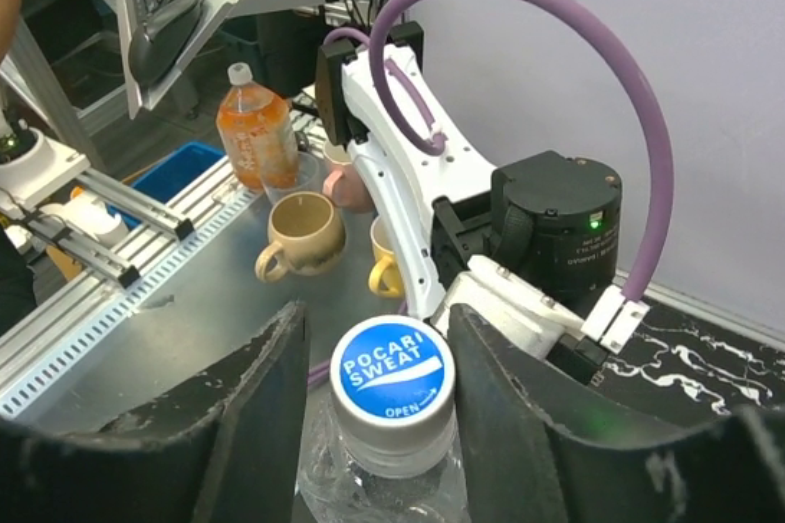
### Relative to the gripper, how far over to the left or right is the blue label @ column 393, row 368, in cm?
Right by 0.4 centimeters

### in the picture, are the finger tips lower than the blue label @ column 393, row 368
No

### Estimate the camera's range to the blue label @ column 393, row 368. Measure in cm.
12.8 centimeters

